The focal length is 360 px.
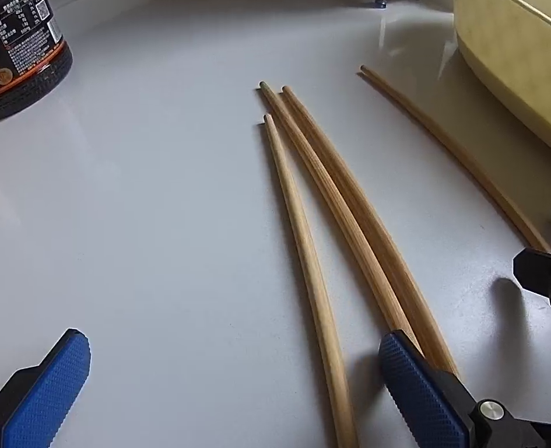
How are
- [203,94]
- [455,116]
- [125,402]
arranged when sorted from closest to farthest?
[125,402] < [455,116] < [203,94]

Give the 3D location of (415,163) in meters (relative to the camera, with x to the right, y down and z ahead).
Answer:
(0.072, -0.031, 0.172)

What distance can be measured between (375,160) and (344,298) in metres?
0.077

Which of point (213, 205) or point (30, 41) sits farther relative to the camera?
point (30, 41)

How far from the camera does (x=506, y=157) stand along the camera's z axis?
0.174m

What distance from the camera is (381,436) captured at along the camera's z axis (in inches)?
3.97

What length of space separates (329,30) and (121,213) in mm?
225

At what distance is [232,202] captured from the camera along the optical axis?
161 mm

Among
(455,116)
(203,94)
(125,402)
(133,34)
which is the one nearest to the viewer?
(125,402)

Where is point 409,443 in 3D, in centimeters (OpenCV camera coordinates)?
(4.7, 7.3, 9.8)

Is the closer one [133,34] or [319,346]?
[319,346]

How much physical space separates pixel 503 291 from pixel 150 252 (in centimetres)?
15.4

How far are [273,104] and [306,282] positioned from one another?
0.113m

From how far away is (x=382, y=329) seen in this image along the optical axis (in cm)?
12.4

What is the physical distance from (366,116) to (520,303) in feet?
0.422

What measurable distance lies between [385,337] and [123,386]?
94 millimetres

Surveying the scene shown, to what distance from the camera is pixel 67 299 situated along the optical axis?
0.133 m

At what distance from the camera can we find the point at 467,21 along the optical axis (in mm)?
191

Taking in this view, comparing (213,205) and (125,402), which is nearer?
(125,402)

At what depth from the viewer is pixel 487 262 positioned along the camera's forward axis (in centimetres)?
13.7

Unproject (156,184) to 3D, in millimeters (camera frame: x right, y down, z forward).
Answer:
(-59, -20, 170)

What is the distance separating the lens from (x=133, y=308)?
13.1 centimetres

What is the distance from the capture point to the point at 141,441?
0.100 meters
